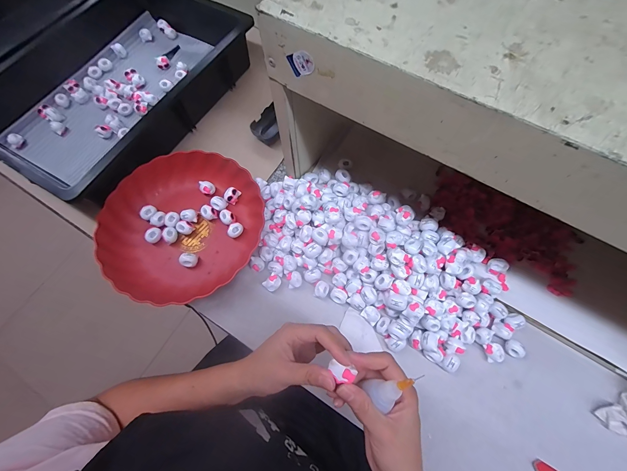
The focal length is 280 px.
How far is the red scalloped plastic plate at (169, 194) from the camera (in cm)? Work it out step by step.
Edge pixels: (96, 227), (263, 227)
Actual size ~ 26.9 cm
Size in pixels = 263 - 96 = 167 px
Depth = focal length * actual size / size in pixels = 280 * 26.9 / 167 = 45.1 cm
